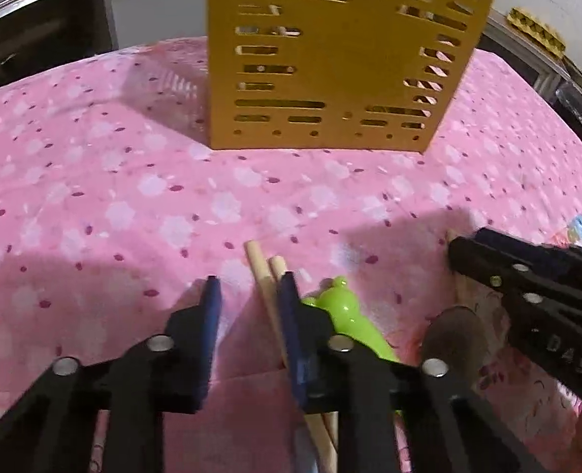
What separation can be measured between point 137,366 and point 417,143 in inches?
8.05

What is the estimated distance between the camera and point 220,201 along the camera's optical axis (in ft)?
0.495

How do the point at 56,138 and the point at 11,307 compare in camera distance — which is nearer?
the point at 11,307

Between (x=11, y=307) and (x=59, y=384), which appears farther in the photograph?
(x=11, y=307)

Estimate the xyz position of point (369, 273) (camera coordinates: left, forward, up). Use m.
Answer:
(-0.038, 0.145, -0.018)

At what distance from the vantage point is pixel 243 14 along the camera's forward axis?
4.25 inches

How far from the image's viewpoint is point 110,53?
216 millimetres

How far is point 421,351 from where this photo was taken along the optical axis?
0.420 feet

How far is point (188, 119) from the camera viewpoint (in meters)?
0.182

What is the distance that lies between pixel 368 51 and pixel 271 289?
0.123 m

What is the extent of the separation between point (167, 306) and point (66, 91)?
198 millimetres

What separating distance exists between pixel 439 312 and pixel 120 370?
0.451 ft

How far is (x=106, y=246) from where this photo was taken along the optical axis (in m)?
0.127

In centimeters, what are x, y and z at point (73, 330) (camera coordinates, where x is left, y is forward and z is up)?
(8.9, 10.4, -4.2)

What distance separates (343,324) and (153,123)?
0.160 m

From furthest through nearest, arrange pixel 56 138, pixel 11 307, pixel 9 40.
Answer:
pixel 9 40 → pixel 56 138 → pixel 11 307

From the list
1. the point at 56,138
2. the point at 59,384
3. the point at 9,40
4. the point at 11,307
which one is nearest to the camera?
the point at 59,384

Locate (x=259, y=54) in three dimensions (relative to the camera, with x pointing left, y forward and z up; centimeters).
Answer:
(1.2, 12.7, 8.4)

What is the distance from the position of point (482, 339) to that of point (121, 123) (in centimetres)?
24.2

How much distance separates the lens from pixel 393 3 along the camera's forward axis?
0.111 m

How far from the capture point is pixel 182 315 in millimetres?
91

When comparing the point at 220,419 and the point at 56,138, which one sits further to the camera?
the point at 56,138

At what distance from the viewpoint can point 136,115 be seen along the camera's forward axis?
176 mm
